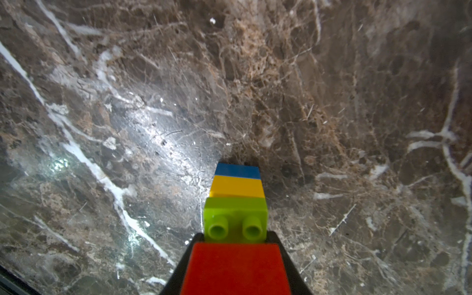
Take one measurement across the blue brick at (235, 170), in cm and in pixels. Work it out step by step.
Physical size: about 3.1 cm
Endpoints: (216, 168), (260, 173)
Apparent size = sqrt((260 - 216)^2 + (173 - 168)^2) = 44 px
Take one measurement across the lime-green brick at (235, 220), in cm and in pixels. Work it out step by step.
Physical size: about 3.2 cm
Endpoints: (203, 220), (267, 220)
Apparent size = 267 - 203 = 64 px
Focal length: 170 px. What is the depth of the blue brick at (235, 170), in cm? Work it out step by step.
Distance from the camera = focal length * physical size / apparent size = 170 * 3.1 / 44 = 12.0 cm
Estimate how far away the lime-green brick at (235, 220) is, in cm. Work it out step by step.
Distance from the camera = focal length * physical size / apparent size = 170 * 3.2 / 64 = 8.5 cm
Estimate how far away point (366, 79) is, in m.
0.109
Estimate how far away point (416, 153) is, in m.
0.123
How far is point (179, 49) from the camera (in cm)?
10.7
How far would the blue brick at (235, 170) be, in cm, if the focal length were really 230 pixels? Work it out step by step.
Distance from the camera = focal length * physical size / apparent size = 230 * 3.1 / 44 = 16.2 cm
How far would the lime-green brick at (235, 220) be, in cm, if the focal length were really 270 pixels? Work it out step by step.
Distance from the camera = focal length * physical size / apparent size = 270 * 3.2 / 64 = 13.5 cm
